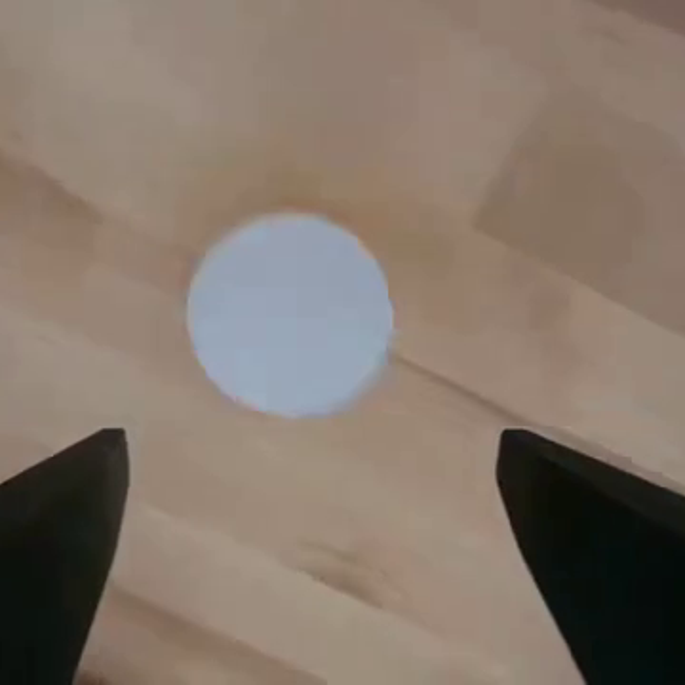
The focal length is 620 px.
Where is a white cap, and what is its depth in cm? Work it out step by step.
Position in the image: (290, 314)
Endpoints: (187, 315), (392, 315)
Apparent size = 392 - 187 = 205 px
Actual size ~ 4.4 cm
Distance from the camera = focal length * actual size / apparent size = 620 * 4.4 / 205 = 13.3 cm
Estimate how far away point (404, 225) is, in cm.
18.9
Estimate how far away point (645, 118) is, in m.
0.174
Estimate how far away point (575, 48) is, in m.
0.171
